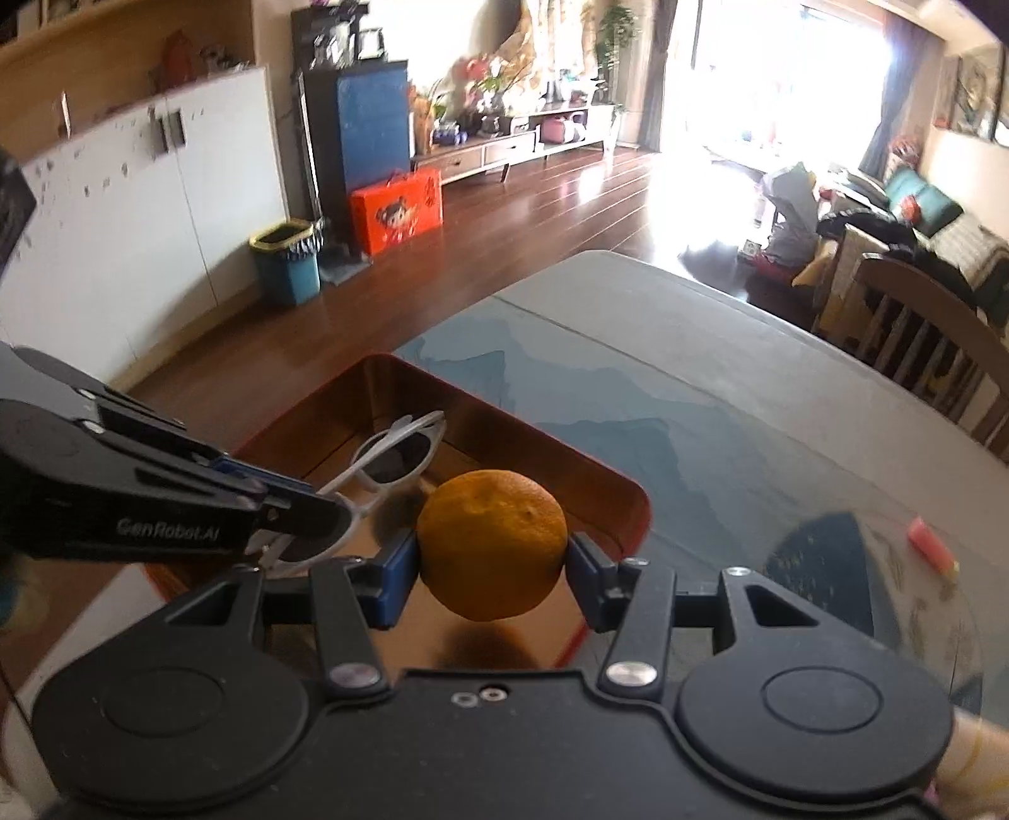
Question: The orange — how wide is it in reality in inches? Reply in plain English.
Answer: My estimate is 1.6 inches.

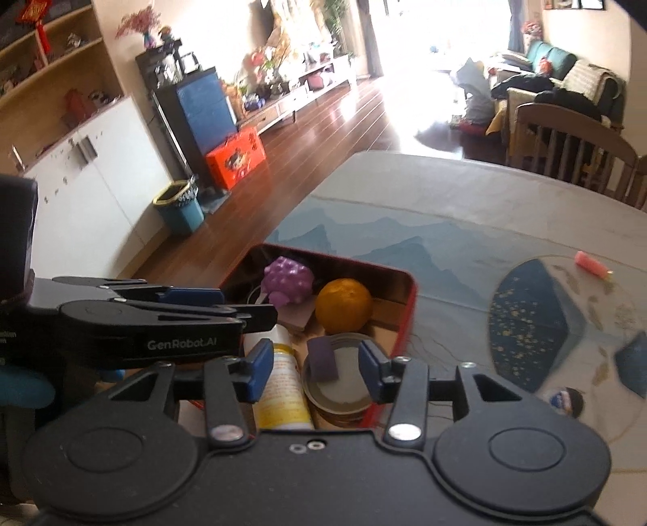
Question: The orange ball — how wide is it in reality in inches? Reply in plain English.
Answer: My estimate is 2.0 inches.

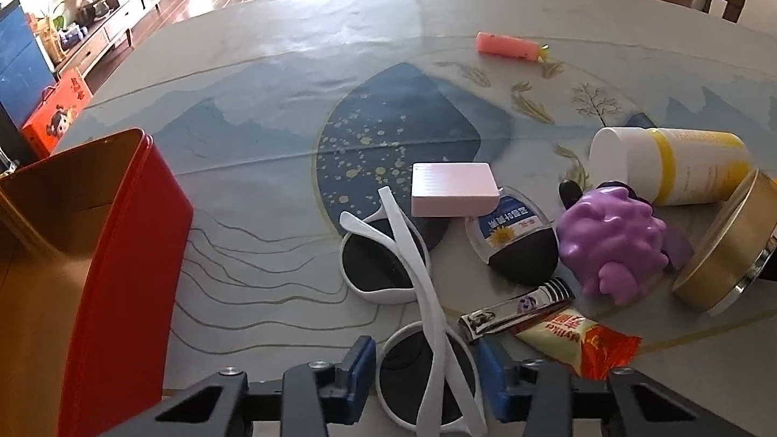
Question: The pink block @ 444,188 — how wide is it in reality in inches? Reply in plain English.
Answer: My estimate is 1.6 inches.

